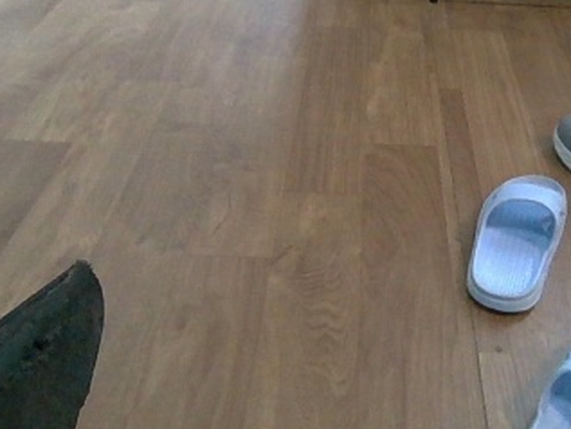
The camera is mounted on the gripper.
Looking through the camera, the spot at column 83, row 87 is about 116cm away.
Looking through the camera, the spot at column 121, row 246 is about 86cm away.
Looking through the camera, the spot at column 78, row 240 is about 86cm away.
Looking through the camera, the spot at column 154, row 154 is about 100cm away.
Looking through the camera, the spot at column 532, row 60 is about 123cm away.
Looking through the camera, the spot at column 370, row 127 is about 105cm away.
